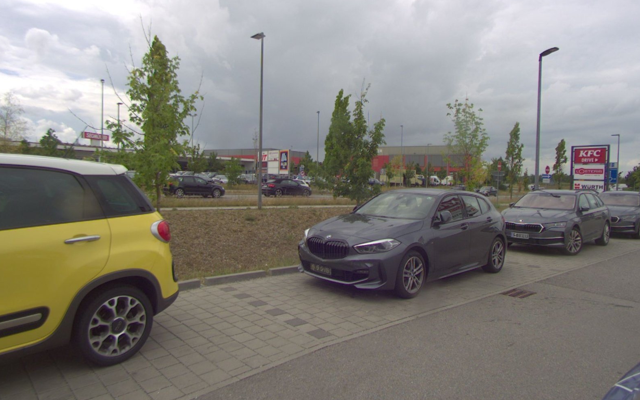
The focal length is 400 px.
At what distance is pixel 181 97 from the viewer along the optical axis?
892 centimetres

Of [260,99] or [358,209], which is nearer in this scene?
[358,209]

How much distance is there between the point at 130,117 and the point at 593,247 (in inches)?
464

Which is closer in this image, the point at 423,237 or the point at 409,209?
the point at 423,237

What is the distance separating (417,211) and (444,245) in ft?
2.32

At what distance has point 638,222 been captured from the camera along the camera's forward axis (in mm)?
12857

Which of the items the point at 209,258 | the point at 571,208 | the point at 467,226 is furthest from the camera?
the point at 209,258

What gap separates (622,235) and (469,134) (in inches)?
278

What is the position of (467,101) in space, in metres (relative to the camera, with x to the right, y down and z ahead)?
(6.69, -4.34, 18.50)

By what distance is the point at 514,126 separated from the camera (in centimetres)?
3743

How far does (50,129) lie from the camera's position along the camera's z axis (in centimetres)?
4920

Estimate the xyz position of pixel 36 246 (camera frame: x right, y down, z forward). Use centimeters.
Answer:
(-204, 32, 283)

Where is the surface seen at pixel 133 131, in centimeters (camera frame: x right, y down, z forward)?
(-391, -137, 825)

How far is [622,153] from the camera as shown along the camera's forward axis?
235 ft

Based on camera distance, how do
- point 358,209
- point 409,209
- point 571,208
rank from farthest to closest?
point 571,208 → point 409,209 → point 358,209

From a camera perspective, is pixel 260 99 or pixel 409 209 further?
pixel 260 99

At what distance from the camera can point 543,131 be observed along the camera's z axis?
13921 mm

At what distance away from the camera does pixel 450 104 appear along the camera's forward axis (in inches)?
732

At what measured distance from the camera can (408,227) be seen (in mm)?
5536

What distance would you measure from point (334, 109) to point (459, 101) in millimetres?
8412

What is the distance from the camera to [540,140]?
45.7ft

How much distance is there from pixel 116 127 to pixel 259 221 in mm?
7898

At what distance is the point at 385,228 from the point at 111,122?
5857mm
